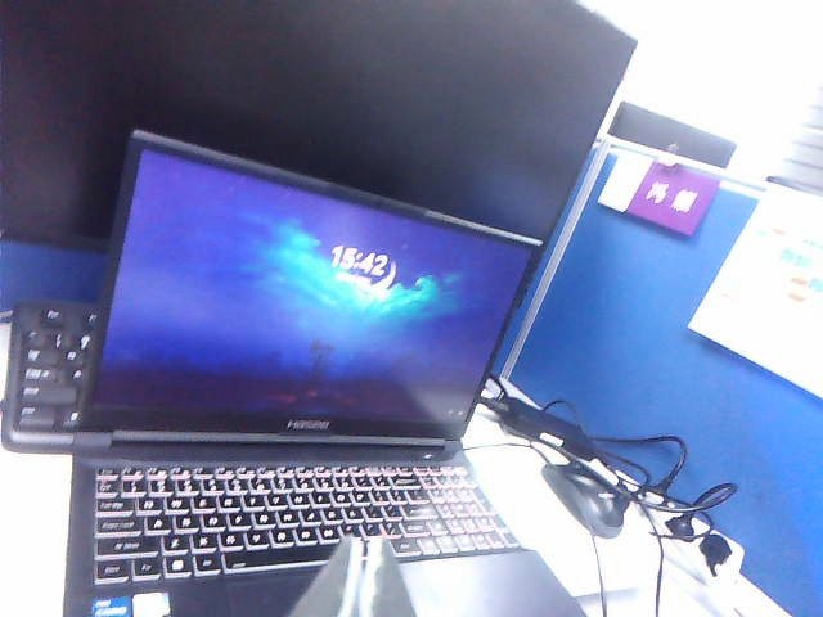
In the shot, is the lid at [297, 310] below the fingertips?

No.

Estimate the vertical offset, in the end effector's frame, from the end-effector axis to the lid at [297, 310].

0.153 meters down.

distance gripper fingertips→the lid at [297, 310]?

0.397 meters.

